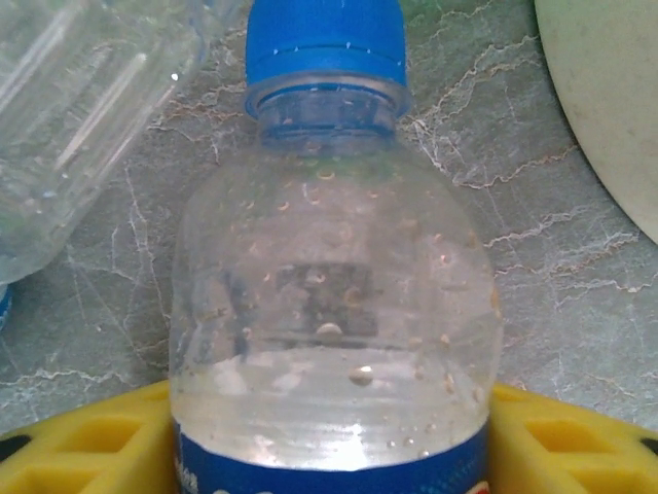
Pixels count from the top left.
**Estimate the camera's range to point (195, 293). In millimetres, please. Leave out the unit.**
67

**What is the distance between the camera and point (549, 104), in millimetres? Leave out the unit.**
115

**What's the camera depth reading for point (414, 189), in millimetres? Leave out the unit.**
72

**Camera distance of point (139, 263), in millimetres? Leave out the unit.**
96

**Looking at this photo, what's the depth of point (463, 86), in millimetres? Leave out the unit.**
110

